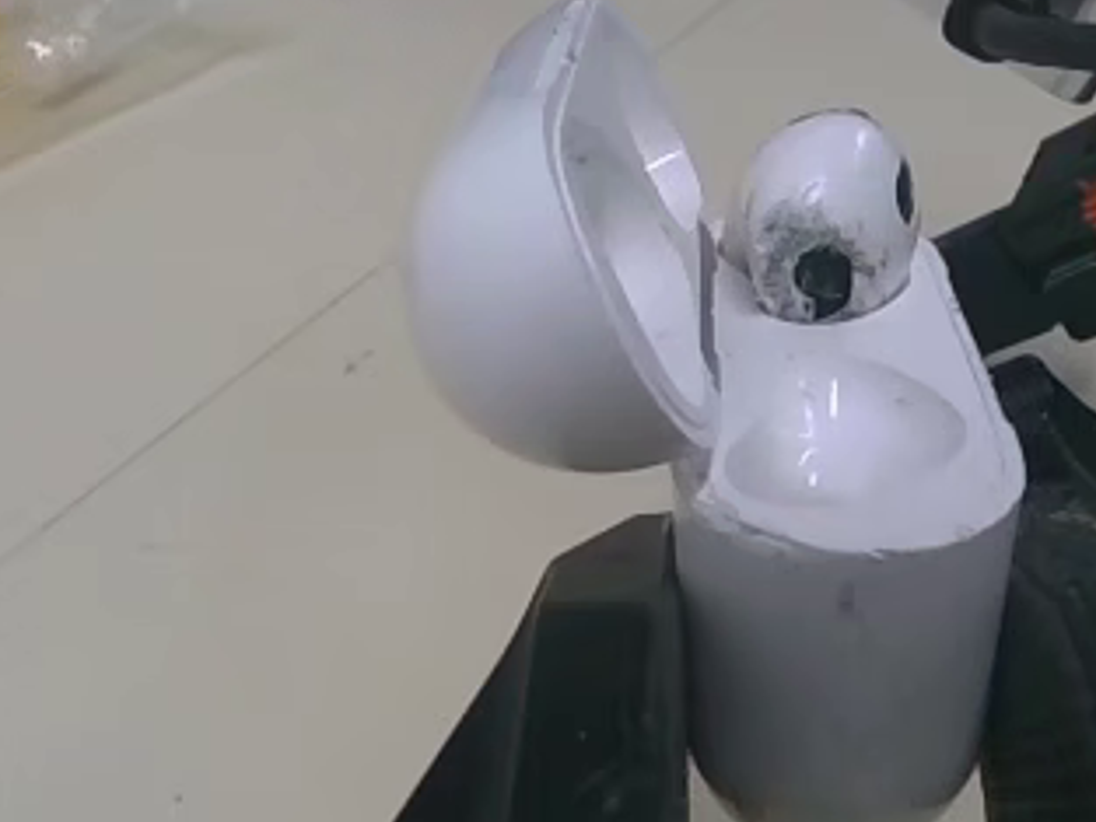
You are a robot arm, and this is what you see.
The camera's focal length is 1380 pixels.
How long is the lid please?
Approx. 3 cm

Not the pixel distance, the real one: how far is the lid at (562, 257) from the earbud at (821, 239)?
Approx. 2 cm

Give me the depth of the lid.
Approx. 7 cm

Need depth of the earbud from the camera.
Approx. 9 cm

